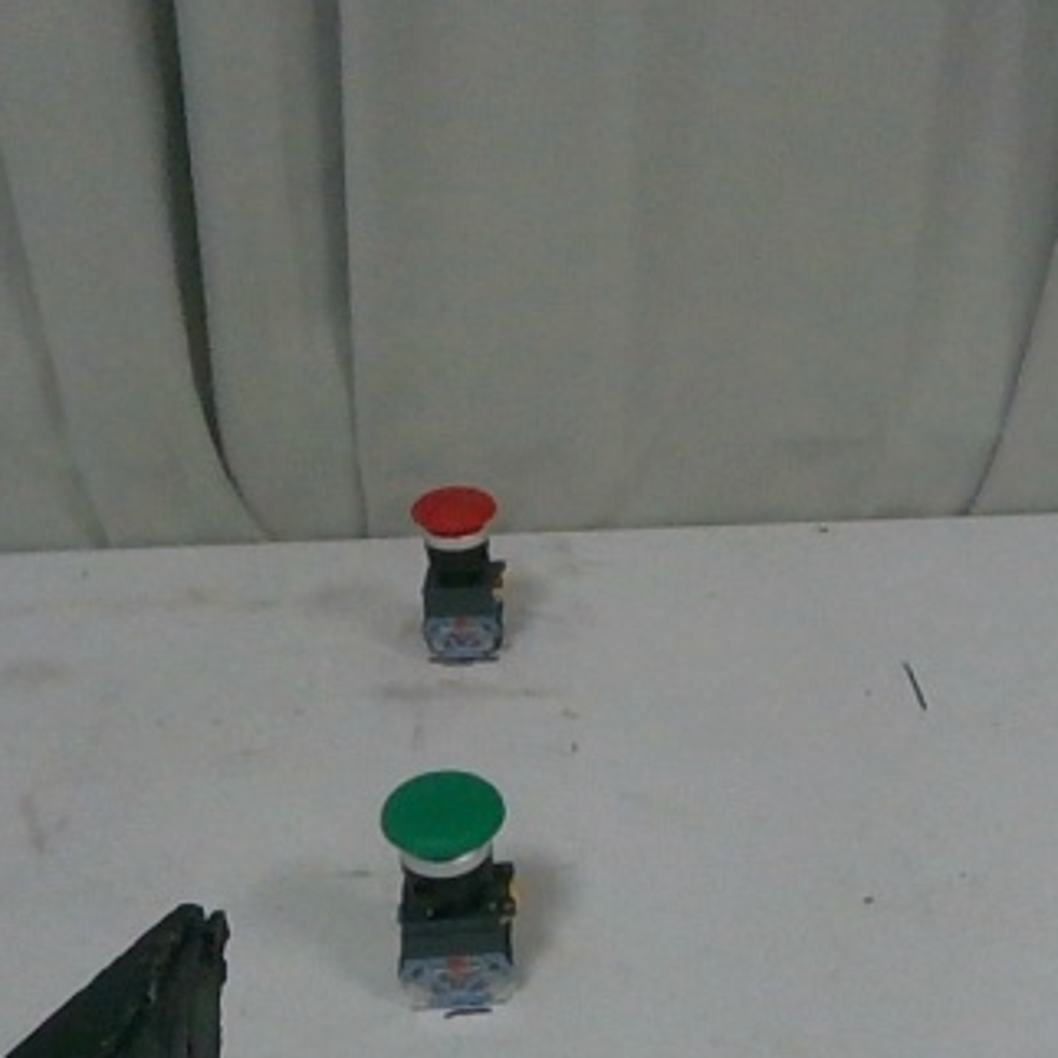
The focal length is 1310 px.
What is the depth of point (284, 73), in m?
0.563
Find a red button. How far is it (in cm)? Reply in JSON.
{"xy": [455, 510], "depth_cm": 58.6}
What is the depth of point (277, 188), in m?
0.590
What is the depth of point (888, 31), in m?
0.570
